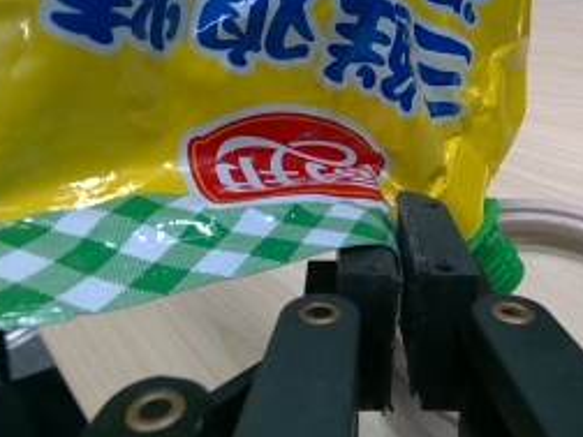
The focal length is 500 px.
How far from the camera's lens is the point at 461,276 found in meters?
0.07

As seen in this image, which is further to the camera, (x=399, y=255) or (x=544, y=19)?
(x=544, y=19)

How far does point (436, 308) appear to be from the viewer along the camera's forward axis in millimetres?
74

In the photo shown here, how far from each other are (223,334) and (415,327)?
0.19 metres

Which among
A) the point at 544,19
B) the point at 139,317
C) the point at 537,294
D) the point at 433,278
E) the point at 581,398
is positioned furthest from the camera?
the point at 544,19

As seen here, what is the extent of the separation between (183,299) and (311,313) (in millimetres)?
214

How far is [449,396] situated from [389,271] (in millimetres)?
21

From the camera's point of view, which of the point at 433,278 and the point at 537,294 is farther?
the point at 537,294

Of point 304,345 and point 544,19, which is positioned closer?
point 304,345

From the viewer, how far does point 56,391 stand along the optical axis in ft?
1.16

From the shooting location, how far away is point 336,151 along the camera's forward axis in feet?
0.30

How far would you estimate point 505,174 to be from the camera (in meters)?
0.30

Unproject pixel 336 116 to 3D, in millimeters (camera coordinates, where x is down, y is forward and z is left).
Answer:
(-22, 109, -10)

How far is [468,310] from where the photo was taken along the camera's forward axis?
71mm

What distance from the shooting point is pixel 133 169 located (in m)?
0.09

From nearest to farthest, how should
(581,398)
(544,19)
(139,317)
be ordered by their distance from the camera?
(581,398) < (139,317) < (544,19)

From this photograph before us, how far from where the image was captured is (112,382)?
0.24 metres

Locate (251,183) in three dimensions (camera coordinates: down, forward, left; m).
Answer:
(-0.006, 0.087, 0.007)

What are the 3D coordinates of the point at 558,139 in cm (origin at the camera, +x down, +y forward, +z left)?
(-5.2, 31.3, -17.7)

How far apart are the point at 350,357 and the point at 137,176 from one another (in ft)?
0.15

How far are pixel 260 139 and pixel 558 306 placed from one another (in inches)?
7.12

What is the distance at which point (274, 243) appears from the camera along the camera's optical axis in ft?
0.27
